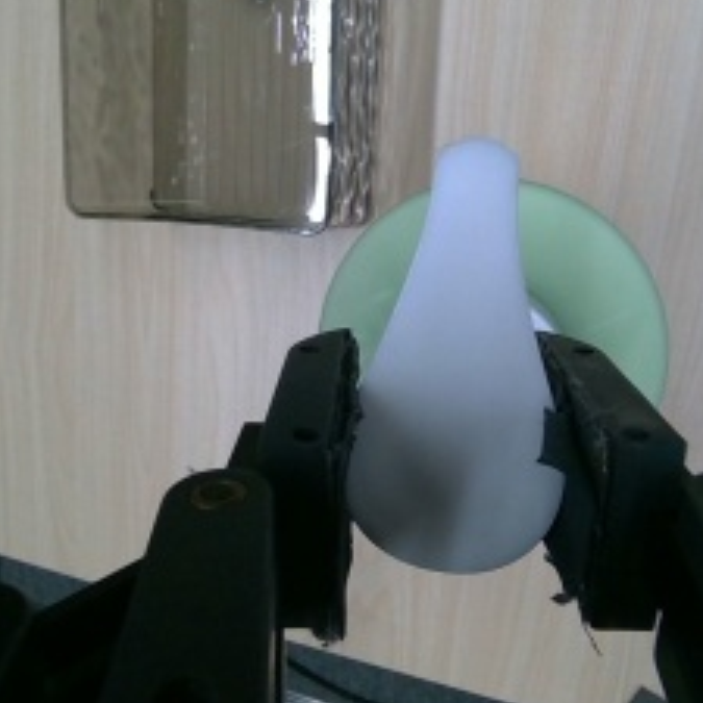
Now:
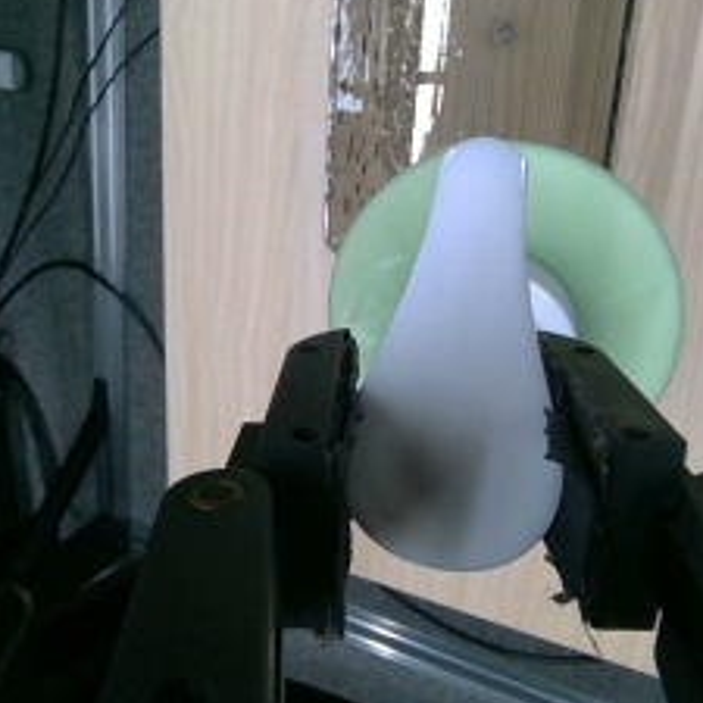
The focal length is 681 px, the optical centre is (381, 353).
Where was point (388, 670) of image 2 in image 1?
out of view
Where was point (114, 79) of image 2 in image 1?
out of view
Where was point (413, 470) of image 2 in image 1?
moved
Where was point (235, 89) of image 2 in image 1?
[5, 67]
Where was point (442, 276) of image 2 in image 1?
moved
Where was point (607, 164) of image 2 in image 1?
[366, 123]
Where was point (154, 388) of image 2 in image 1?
hidden
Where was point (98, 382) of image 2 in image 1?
out of view
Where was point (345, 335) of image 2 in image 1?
on the gripper
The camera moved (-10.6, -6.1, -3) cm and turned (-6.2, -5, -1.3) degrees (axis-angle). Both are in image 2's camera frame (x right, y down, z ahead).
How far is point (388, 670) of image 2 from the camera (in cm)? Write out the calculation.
In image 1: out of view, so can't triangulate
Depth by eye ~ 144.7 cm
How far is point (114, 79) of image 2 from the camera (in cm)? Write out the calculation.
In image 1: out of view, so can't triangulate
Depth by eye ~ 128.0 cm
